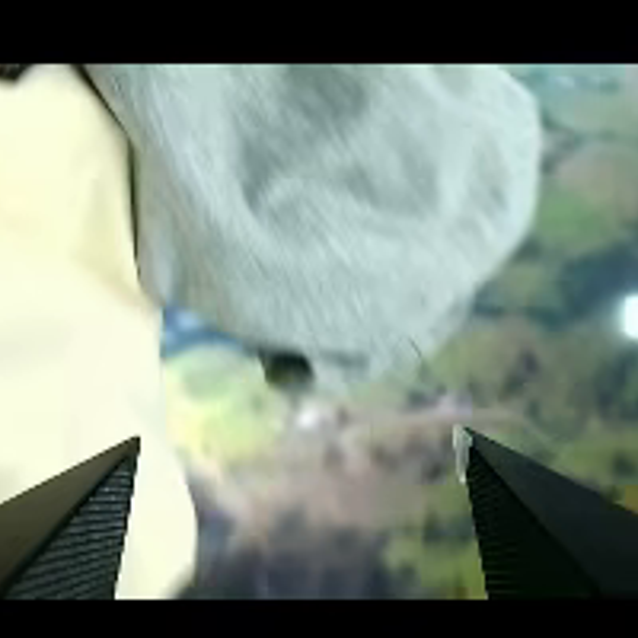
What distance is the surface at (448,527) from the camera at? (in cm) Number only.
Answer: 38.1
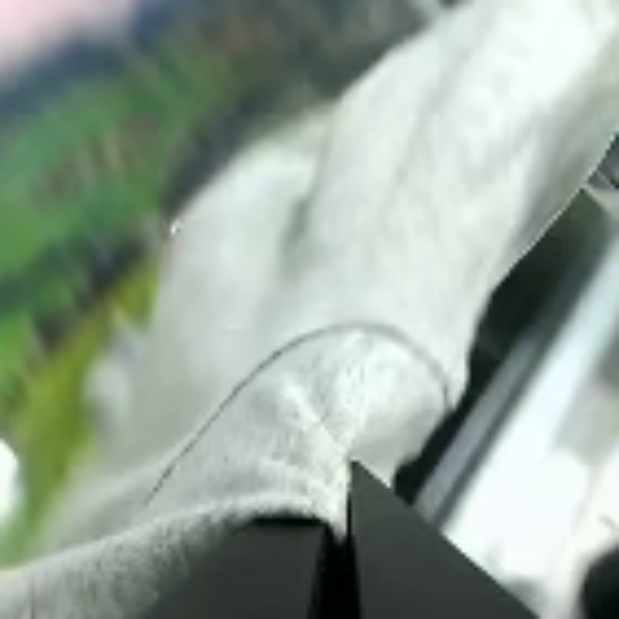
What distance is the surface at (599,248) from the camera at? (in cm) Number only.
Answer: 113.1
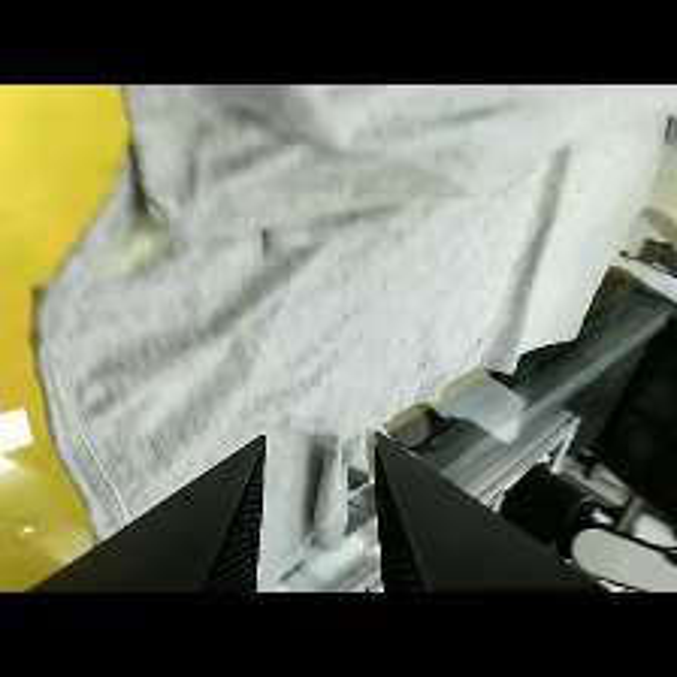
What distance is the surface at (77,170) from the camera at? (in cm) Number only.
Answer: 24.5
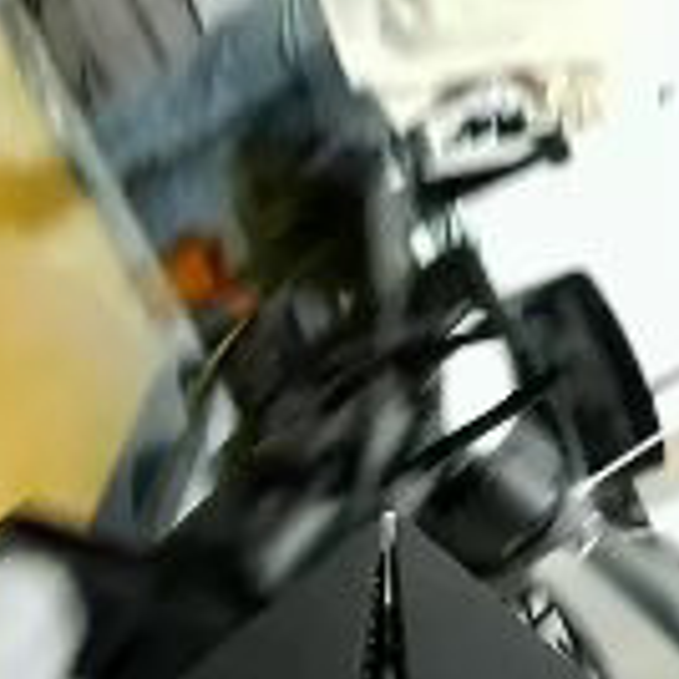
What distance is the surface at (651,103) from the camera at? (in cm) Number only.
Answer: 455.1
